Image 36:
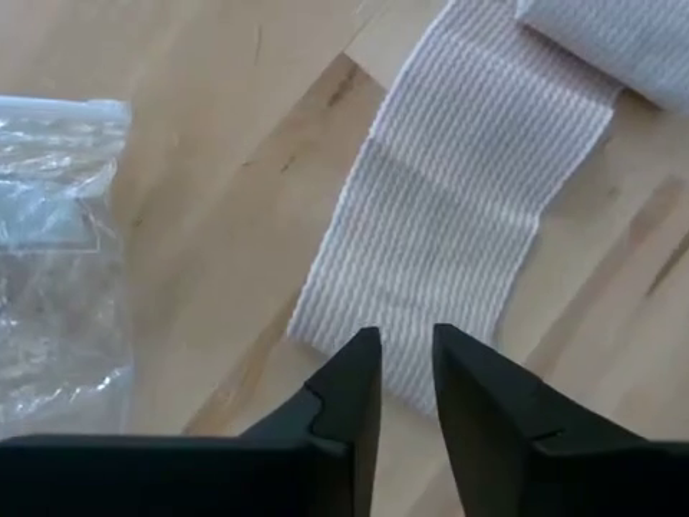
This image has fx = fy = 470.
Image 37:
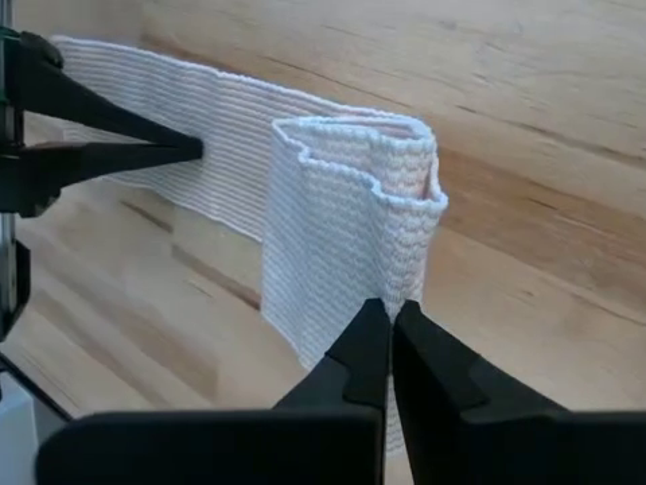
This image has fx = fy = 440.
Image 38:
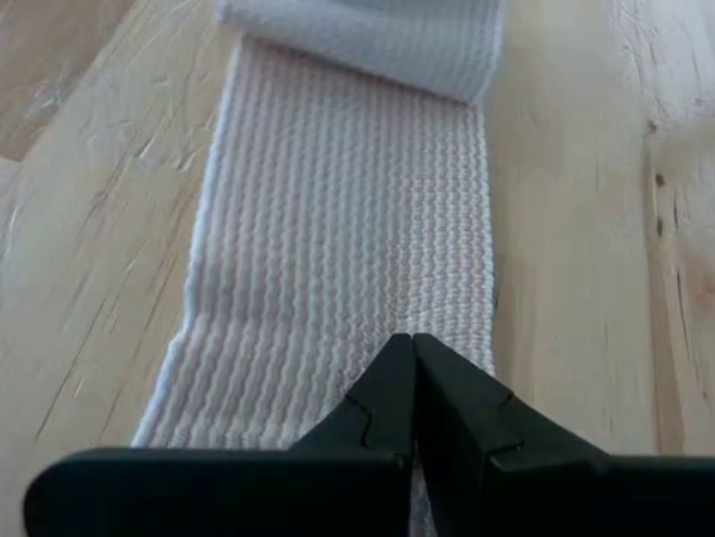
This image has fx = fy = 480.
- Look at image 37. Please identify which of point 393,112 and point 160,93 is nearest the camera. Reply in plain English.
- Of point 160,93 and point 393,112, the one nearer the lens is point 393,112.
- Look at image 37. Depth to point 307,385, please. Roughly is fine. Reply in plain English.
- Relative to the camera, point 307,385 sits at a depth of 6 cm.
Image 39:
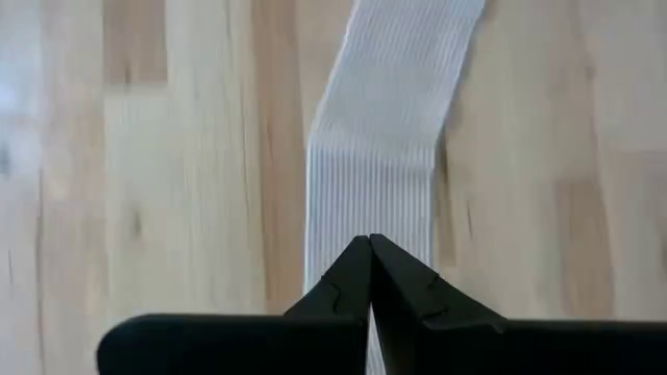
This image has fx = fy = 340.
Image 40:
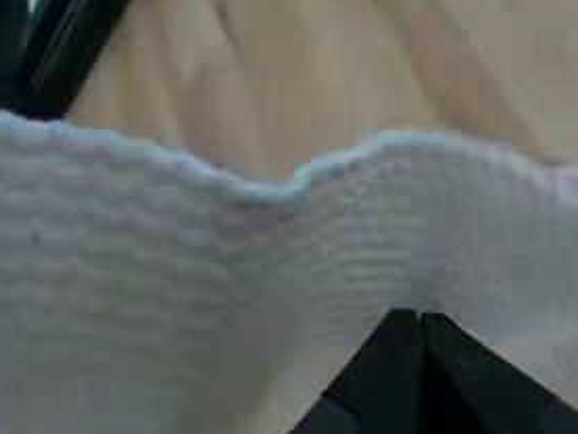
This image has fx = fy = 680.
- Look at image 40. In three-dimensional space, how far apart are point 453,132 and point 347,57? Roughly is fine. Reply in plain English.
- The 3D distance between point 453,132 and point 347,57 comes to 6 cm.
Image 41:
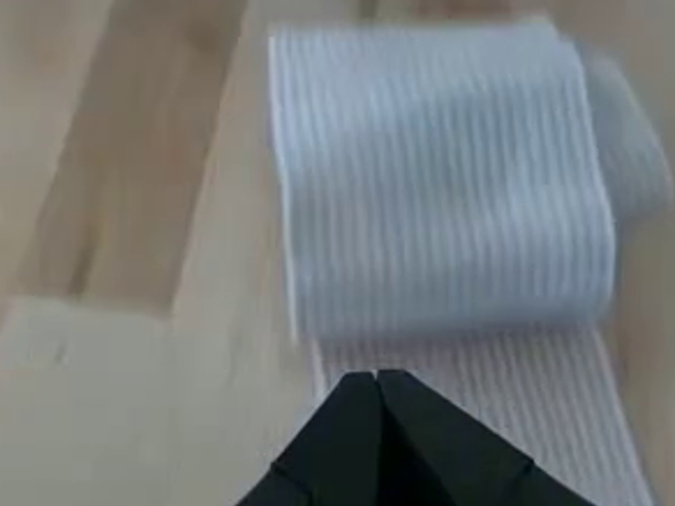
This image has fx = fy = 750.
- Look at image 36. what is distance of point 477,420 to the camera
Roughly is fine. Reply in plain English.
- From the lens, point 477,420 is about 7 cm away.
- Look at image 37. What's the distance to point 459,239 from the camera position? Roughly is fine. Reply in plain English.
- Measured from the camera, point 459,239 is 16 cm away.
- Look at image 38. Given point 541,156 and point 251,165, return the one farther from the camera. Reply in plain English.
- Comparing point 541,156 with point 251,165, the object at greater depth is point 541,156.
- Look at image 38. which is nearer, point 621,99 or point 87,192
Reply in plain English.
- Between point 621,99 and point 87,192, the one closer to the camera is point 87,192.
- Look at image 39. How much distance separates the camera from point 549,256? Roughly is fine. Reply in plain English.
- Relative to the camera, point 549,256 sits at a depth of 19 cm.
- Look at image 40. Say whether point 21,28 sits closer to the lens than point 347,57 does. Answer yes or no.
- no
